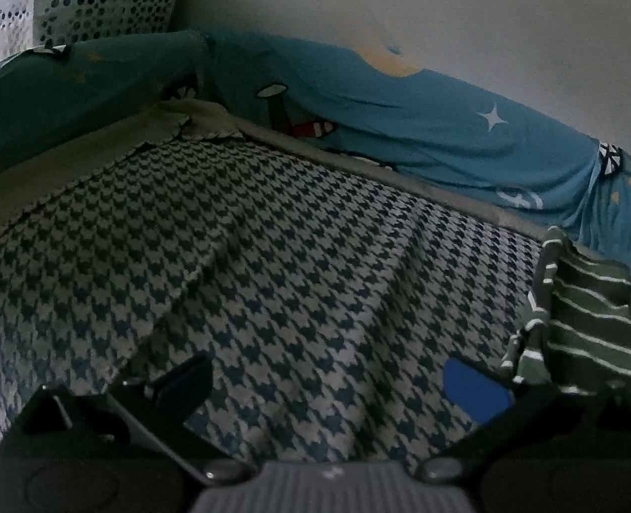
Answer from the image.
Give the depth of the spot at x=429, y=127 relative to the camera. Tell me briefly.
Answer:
Close to 50.7 centimeters.
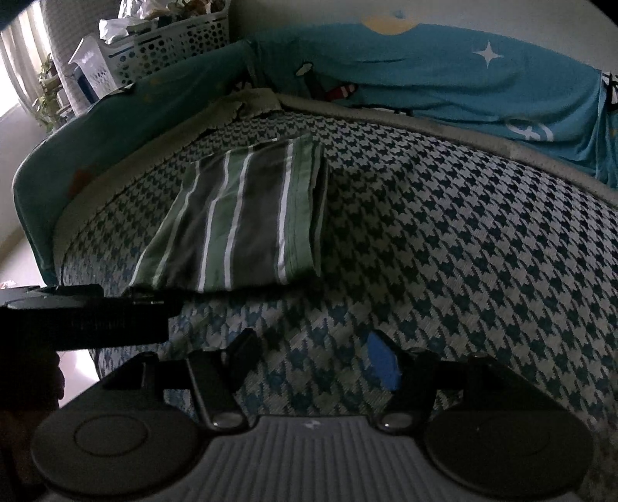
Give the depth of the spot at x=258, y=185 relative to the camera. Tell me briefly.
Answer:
Close to 27.2 centimeters.
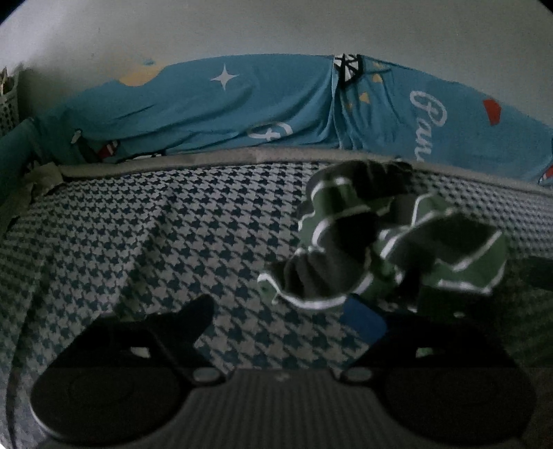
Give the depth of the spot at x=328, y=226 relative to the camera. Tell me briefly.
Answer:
Close to 17.5 centimeters.
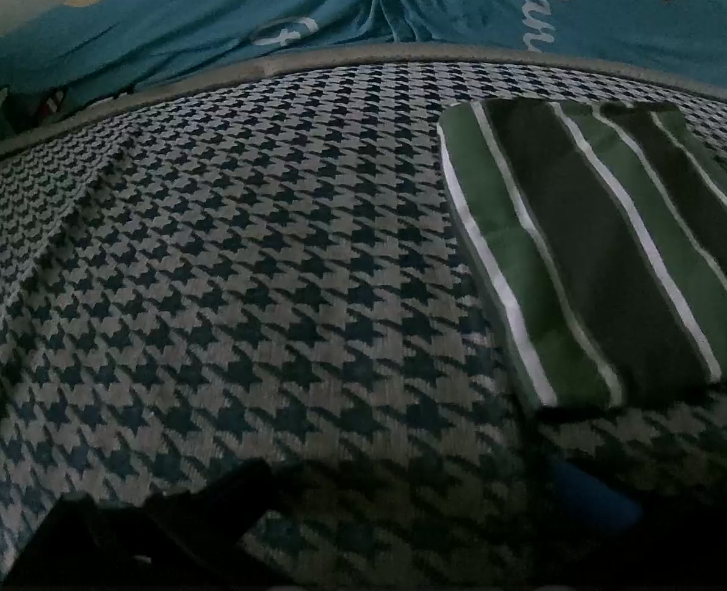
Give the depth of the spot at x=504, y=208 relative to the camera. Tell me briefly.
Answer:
Close to 21.6 centimeters.
